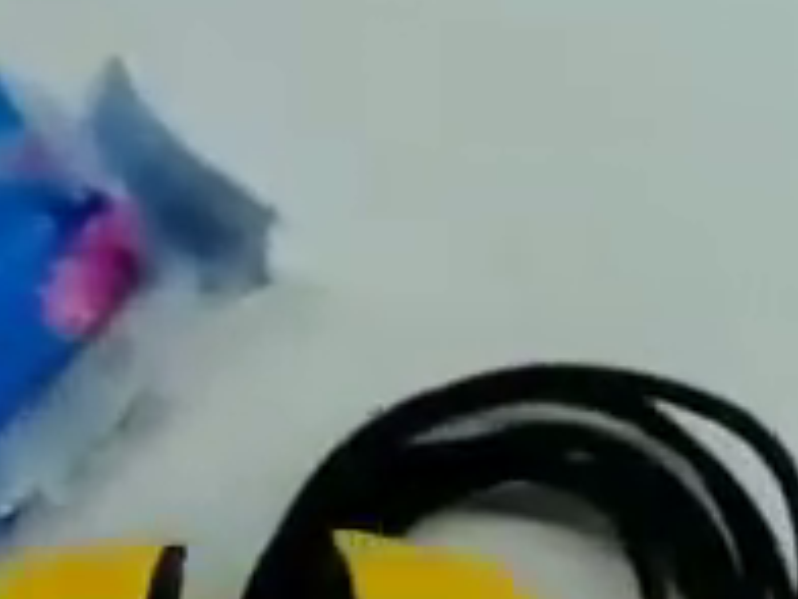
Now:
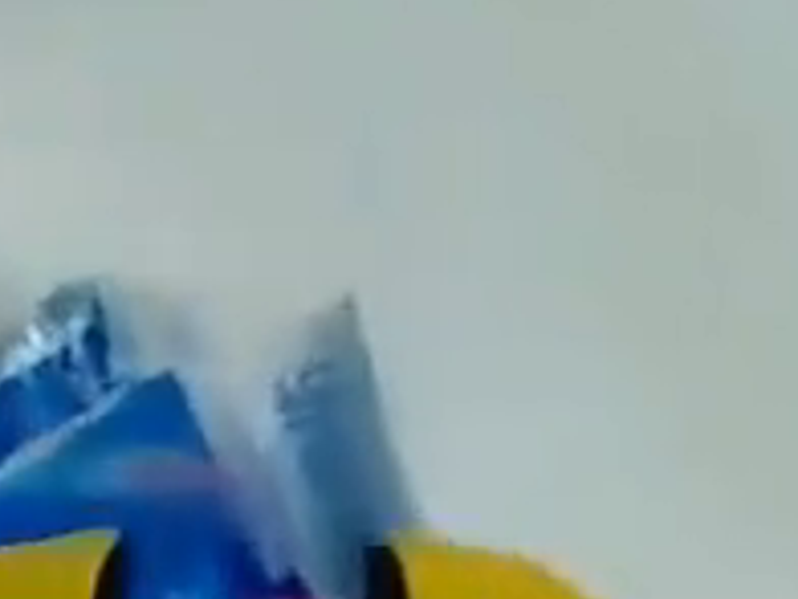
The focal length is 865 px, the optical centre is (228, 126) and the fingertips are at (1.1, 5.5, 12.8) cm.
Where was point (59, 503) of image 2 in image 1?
out of view
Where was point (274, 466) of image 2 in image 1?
[84, 130]
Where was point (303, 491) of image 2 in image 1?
[106, 149]
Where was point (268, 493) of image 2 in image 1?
[81, 144]
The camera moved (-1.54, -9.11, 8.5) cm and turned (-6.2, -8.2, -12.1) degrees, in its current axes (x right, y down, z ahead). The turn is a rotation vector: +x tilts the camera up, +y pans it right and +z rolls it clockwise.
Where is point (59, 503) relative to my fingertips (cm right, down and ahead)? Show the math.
In image 1: out of view, so can't triangulate
Depth ≈ 15.2 cm
Right of the camera ≈ -3.2 cm
Down from the camera ≈ 7.2 cm
From the fingertips = (right, down, depth) - fingertips = (-3.2, 7.2, 15.2) - (1.1, 5.5, 12.8) = (-4.3, 1.7, 2.4) cm
If I closed now, would that point be between the fingertips? no
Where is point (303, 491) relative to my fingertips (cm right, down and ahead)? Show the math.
In image 1: (106, 149)
Lens distortion: noticeable, but triangulation still works here
Without the rotation = (106, 149) rotated by (6.2, 8.2, 12.1) degrees = (237, 43)
Disparity in y = 43 - 491 = -448 px
Pixels from centre = 43 - 126 = -83 px
Depth = (focal length × move down - pixels from centre × move ahead) / disparity = (865 × (-9.11) - (-83) × 8.5) / (-448) = (-7880.15 - (-705.5)) / (-448) = -7174.65 / (-448) = 16.0 cm
Right of the camera ≈ 1.5 cm
Down from the camera ≈ 7.2 cm
From the fingertips = (right, down, depth) - fingertips = (1.5, 7.2, 16.0) - (1.1, 5.5, 12.8) = (0.4, 1.7, 3.2) cm
If I closed now, would that point be between the fingertips? no
